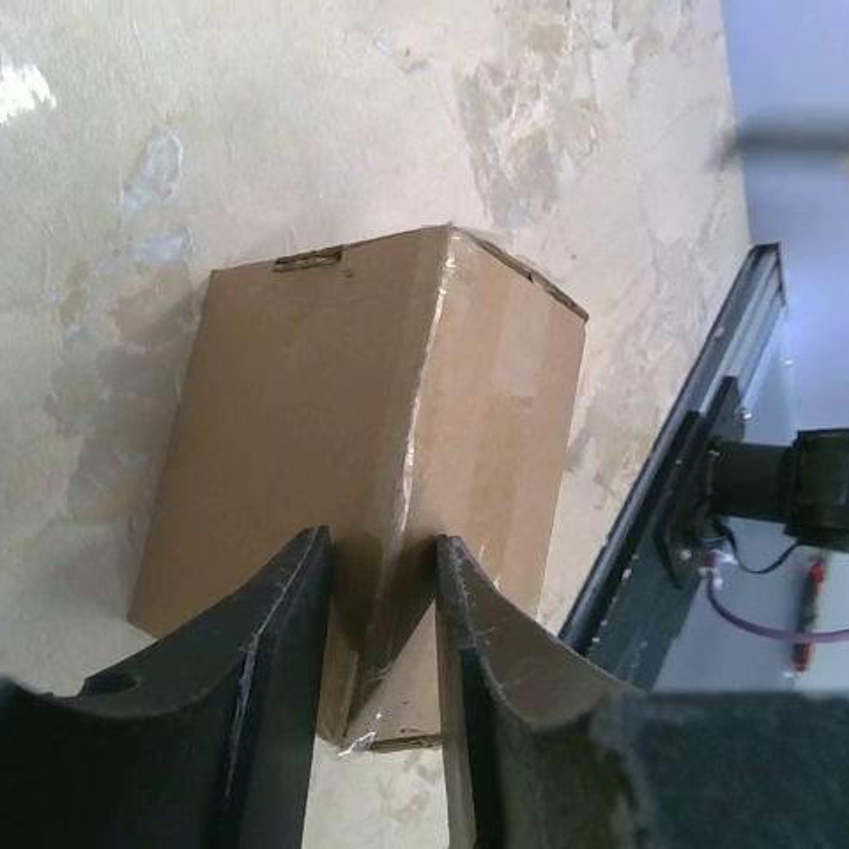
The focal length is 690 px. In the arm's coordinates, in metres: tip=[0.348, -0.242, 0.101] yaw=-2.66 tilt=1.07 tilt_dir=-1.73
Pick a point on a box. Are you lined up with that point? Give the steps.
Box: pixel (372, 425)
Going straight down, the gripper lands at: (380, 543)
Gap right in the image ≈ 0.000 m
Gap up in the image ≈ 0.025 m
Image right, in the arm's axes = (cos(yaw), sin(yaw)) = (cos(-2.66), sin(-2.66)) = (-0.886, -0.463)
Image up, in the arm's axes = (-sin(yaw), cos(yaw)) = (0.463, -0.886)
Move = gap right × image right + gap up × image up = 0.000 × (-0.886, -0.463) + 0.025 × (0.463, -0.886) = (0.012, -0.022) m
New position = tip + move = (0.348, -0.242) + (0.012, -0.022) = (0.360, -0.264) m
Distance to move = √(0.012² + (-0.022)²) = 0.025 m
Lined up (within 0.02 m)? 0.025 ≥ 0.02, so no
